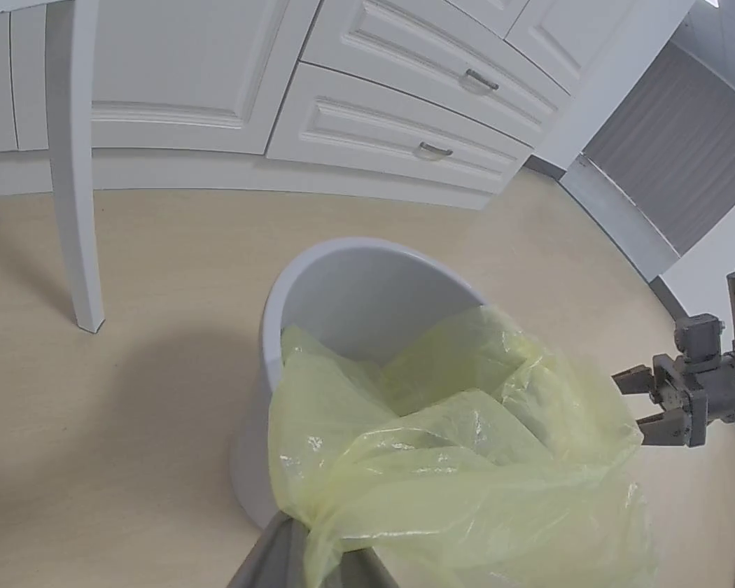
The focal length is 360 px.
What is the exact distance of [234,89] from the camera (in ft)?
1.61

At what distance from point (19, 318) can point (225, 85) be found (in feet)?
1.41

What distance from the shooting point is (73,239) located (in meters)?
0.26

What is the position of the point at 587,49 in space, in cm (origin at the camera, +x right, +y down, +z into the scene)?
(57.1, -61.9, 76.7)

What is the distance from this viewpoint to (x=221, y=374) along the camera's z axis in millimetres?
401

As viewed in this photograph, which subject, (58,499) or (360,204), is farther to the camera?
(360,204)

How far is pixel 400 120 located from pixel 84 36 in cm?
62.5

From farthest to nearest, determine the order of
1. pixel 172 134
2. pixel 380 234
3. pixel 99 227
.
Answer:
pixel 380 234 → pixel 172 134 → pixel 99 227

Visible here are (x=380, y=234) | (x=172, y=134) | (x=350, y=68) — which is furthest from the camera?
(x=380, y=234)

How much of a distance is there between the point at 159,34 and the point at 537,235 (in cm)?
134.7

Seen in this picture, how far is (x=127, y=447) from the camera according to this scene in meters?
0.29

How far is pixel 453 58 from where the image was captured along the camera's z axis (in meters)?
0.64

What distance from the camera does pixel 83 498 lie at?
0.788 ft

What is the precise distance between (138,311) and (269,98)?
0.39 metres

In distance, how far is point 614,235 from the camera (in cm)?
236.4

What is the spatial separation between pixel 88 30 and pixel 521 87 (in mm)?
880

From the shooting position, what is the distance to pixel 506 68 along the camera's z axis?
2.351 ft

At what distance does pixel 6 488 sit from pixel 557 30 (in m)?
1.19

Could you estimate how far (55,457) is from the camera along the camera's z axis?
0.811 ft

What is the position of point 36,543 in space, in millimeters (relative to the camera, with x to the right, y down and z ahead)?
(-285, 218, 190)

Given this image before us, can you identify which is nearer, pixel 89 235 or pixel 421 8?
pixel 89 235

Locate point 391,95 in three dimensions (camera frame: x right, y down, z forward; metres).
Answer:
(0.053, -0.373, 0.648)

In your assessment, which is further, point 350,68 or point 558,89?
point 558,89
